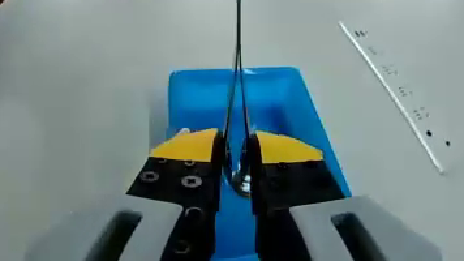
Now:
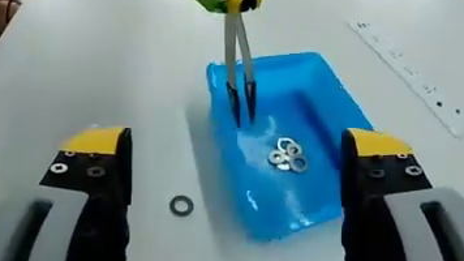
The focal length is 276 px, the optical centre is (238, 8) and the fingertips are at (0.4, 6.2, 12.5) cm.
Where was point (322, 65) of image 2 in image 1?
[299, 82]
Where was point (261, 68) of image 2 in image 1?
[231, 80]
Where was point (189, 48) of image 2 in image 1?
[170, 44]
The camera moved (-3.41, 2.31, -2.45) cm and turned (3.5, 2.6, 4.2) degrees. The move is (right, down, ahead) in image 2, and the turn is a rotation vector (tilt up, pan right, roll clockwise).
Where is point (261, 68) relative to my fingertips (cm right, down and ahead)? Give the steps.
Same point in image 1: (231, 80)
Lens distortion: small
Corrected for the turn = (231, 80) rotated by (-3.5, -2.6, -4.2) degrees = (224, 99)
Shift in x = 224 - 261 = -37 px
Pixels from centre = 224 - 238 = -14 px
Depth = (focal length * move right - pixels from centre * move ahead) / shift = (276 * (-3.41) - (-14) * (-2.45)) / (-37) = (-941.16 - 34.3) / (-37) = -975.46 / (-37) = 26.4 cm
Right of the camera ~ 2.2 cm
Down from the camera ~ 5.9 cm
Offset = (right, down, depth) - fingertips = (2.2, 5.9, 26.4) - (0.4, 6.2, 12.5) = (1.8, -0.3, 13.9) cm
Would the fingertips close on that exact spot? no
